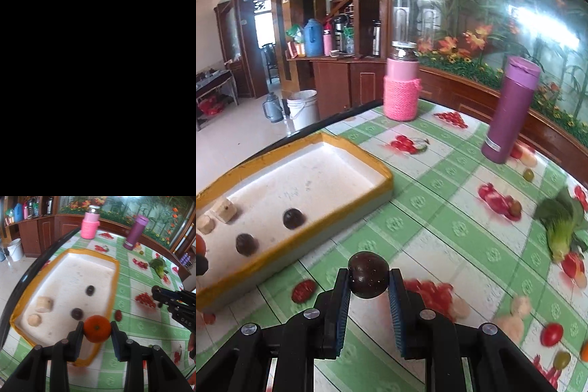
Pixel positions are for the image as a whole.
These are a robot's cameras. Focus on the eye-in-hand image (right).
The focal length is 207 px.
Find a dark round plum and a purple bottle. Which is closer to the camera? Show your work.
Dark round plum: pixel (368, 278), depth ≈ 11.1 cm
Purple bottle: pixel (508, 115), depth ≈ 26.7 cm
Depths: 11.1 < 26.7
Closer to the camera: dark round plum
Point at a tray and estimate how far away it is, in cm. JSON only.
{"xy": [385, 179], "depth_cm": 24.0}
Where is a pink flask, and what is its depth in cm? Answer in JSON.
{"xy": [401, 87], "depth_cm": 35.7}
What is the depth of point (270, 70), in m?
3.204
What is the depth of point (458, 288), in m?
0.205
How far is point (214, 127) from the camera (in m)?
2.245
